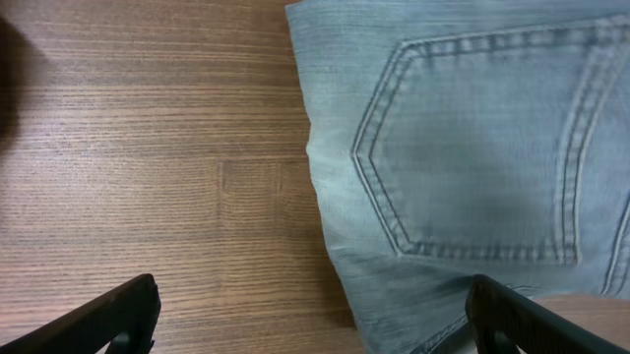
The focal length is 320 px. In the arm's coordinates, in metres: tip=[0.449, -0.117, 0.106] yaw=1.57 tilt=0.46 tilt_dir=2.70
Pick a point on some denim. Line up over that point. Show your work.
Denim: at (467, 91)
Going straight down, the gripper lands at: (276, 222)
Error right in the image ≈ 0.133 m
Error up in the image ≈ 0.091 m
Image right, in the arm's axes = (cos(yaw), sin(yaw)) = (cos(1.57), sin(1.57)) = (0.001, 1.000)
Image up, in the arm's axes = (-sin(yaw), cos(yaw)) = (-1.000, 0.001)
Move = error right × image right + error up × image up = 0.133 × (0.001, 1.000) + 0.091 × (-1.000, 0.001) = (-0.091, 0.133) m
Target = tip + move = (0.449, -0.117) + (-0.091, 0.133) = (0.358, 0.016) m
Length of the move = √((-0.091)² + 0.133²) = 0.161 m
Lined up to begin with (within 0.02 m)? 0.161 ≥ 0.02, so no
